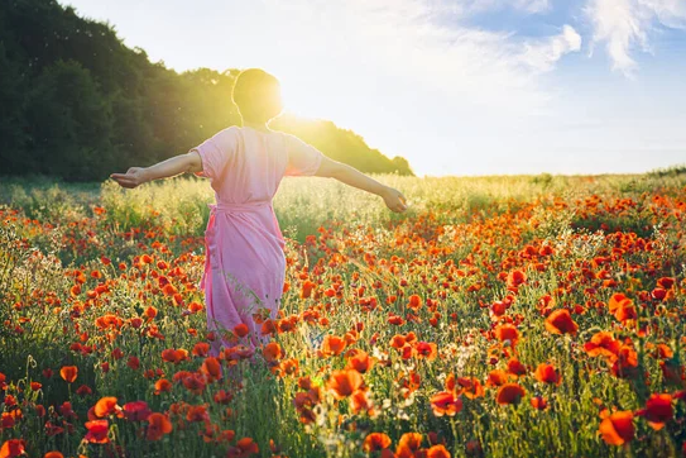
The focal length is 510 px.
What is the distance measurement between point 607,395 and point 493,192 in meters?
10.5

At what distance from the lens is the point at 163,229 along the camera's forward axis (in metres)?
8.35

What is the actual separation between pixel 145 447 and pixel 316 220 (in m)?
6.99

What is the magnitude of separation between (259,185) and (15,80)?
22.7 metres

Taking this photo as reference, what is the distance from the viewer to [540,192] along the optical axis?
1222 centimetres

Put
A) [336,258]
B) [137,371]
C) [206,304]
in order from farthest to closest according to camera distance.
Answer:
[336,258], [206,304], [137,371]

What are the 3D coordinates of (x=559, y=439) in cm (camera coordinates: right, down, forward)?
(71, 69, 171)

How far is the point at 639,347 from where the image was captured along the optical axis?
145cm

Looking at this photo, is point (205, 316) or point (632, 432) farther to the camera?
point (205, 316)

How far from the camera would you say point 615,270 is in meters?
3.43

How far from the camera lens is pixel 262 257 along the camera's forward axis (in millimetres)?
3128

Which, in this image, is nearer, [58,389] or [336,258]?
[58,389]

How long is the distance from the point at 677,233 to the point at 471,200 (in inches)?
218

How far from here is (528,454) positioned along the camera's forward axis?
1.76m

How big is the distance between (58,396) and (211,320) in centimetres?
88

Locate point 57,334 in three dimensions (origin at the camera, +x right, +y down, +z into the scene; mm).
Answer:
(-1801, 665, 3190)

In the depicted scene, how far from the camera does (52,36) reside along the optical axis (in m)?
26.6

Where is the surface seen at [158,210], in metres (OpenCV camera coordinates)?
(-3.38, -0.34, 9.30)

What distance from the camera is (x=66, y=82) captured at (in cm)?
2434

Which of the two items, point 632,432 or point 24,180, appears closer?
point 632,432

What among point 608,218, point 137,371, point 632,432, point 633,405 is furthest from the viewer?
point 608,218

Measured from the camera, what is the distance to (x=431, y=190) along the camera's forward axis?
12623mm

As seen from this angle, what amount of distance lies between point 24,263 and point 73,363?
104cm
